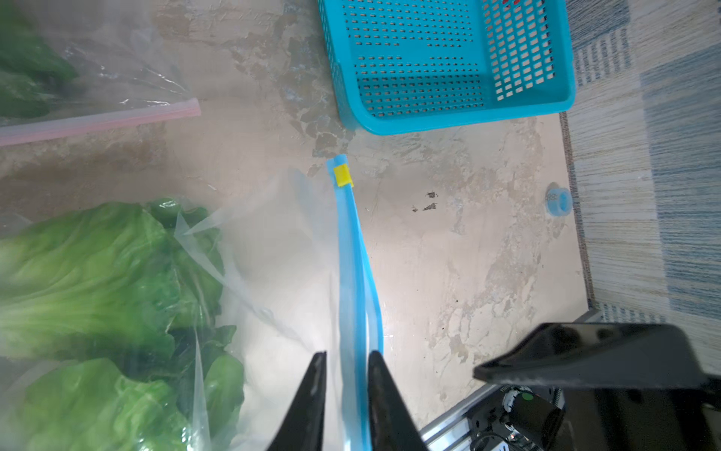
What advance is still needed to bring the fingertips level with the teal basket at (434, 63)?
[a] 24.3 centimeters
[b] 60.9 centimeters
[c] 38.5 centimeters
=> [c]
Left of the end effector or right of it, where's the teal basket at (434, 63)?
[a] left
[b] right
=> [b]
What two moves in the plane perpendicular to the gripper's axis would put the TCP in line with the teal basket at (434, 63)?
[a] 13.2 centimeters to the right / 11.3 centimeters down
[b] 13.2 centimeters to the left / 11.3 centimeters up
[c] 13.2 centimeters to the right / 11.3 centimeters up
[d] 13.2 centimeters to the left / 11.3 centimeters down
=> [c]
